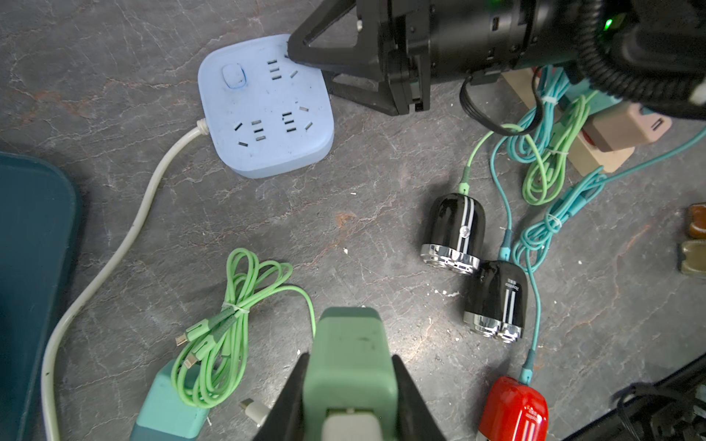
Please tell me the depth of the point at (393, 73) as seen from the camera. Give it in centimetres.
I'd estimate 16.6 cm.
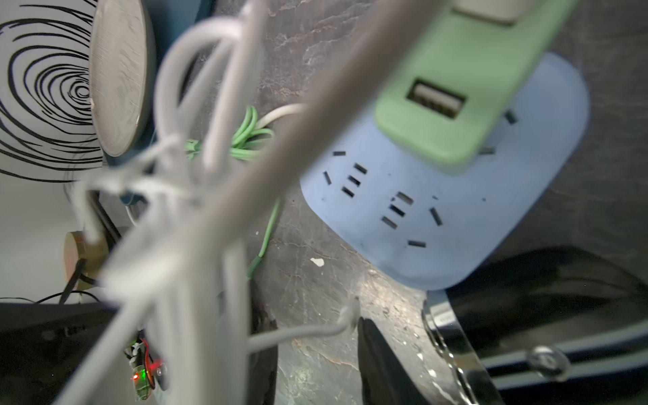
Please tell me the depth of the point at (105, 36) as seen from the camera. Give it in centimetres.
I'd estimate 30.9 cm.
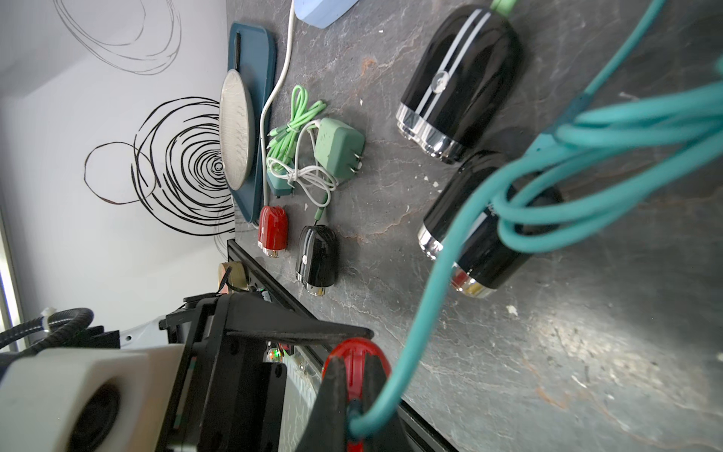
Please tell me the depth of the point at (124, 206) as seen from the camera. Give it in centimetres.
I'd estimate 55.3 cm.
